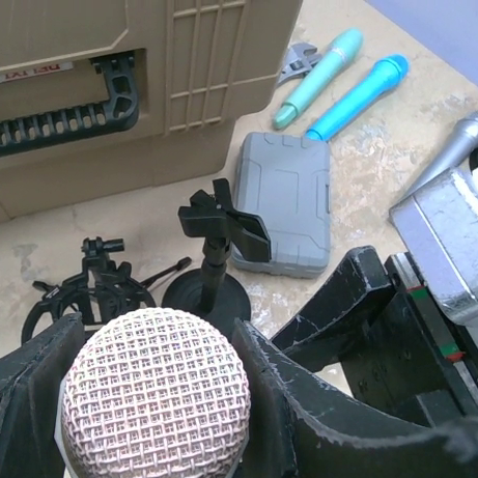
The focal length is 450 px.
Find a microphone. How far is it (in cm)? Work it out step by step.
Position in the image: (152, 404)
Opposite edges: (58, 402), (249, 402)
Span in the image = 249 - 58 = 191 px
True span ≈ 4.4 cm
Distance = focal length · true span / span in the image = 450 · 4.4 / 191 = 10.4 cm
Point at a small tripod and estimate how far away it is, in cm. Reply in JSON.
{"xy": [204, 292], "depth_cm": 47.8}
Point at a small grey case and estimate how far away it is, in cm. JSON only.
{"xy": [281, 189], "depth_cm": 57.7}
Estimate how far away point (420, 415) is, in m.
0.157
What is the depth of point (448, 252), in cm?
12.5
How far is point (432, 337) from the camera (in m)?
0.163
